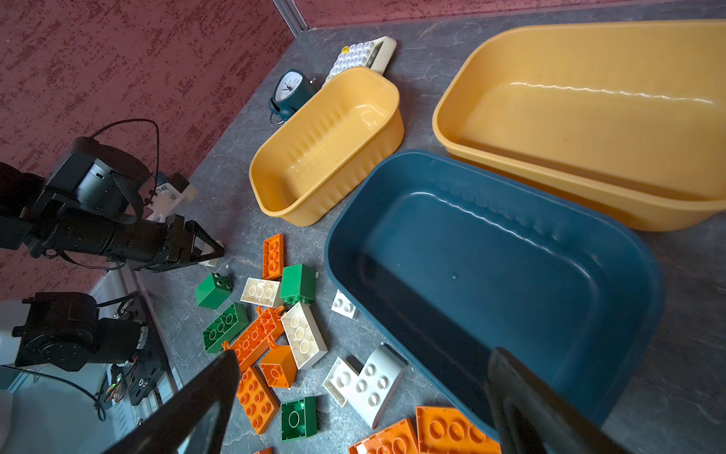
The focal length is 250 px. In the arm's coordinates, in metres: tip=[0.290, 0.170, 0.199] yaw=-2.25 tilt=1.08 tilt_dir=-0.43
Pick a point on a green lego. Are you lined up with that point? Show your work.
Green lego: pixel (298, 410)
Spot straight below the gripper: (428, 380)
Gap right in the image ≈ -0.152 m
Gap up in the image ≈ -0.022 m
Image right, in the arm's axes = (cos(yaw), sin(yaw)) = (cos(-2.25), sin(-2.25)) = (-0.628, -0.778)
Image up, in the arm's axes = (-sin(yaw), cos(yaw)) = (0.778, -0.628)
Move = gap right × image right + gap up × image up = -0.152 × (-0.628, -0.778) + (-0.022) × (0.778, -0.628) = (0.078, 0.132) m
Goal = tip + move = (0.290, 0.170) + (0.078, 0.132) = (0.368, 0.302) m
Distance to move = √(0.078² + 0.132²) = 0.153 m
Lined up (within 0.02 m)? 0.153 ≥ 0.02, so no
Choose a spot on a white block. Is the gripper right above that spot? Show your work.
White block: pixel (306, 341)
Spot straight below the gripper: (428, 380)
Gap right in the image ≈ -0.142 m
Gap up in the image ≈ 0.039 m
Image right, in the arm's axes = (cos(yaw), sin(yaw)) = (cos(-2.25), sin(-2.25)) = (-0.628, -0.778)
Image up, in the arm's axes = (-sin(yaw), cos(yaw)) = (0.778, -0.628)
Move = gap right × image right + gap up × image up = -0.142 × (-0.628, -0.778) + 0.039 × (0.778, -0.628) = (0.120, 0.086) m
Goal = tip + move = (0.290, 0.170) + (0.120, 0.086) = (0.410, 0.256) m
Distance to move = √(0.120² + 0.086²) = 0.148 m
Lined up (within 0.02 m)? 0.148 ≥ 0.02, so no
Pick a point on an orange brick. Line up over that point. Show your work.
Orange brick: pixel (273, 246)
Spot straight below the gripper: (428, 380)
Gap right in the image ≈ -0.229 m
Gap up in the image ≈ 0.174 m
Image right, in the arm's axes = (cos(yaw), sin(yaw)) = (cos(-2.25), sin(-2.25)) = (-0.628, -0.778)
Image up, in the arm's axes = (-sin(yaw), cos(yaw)) = (0.778, -0.628)
Move = gap right × image right + gap up × image up = -0.229 × (-0.628, -0.778) + 0.174 × (0.778, -0.628) = (0.279, 0.069) m
Goal = tip + move = (0.290, 0.170) + (0.279, 0.069) = (0.569, 0.239) m
Distance to move = √(0.279² + 0.069²) = 0.287 m
Lined up already (within 0.02 m)? 0.287 ≥ 0.02, so no
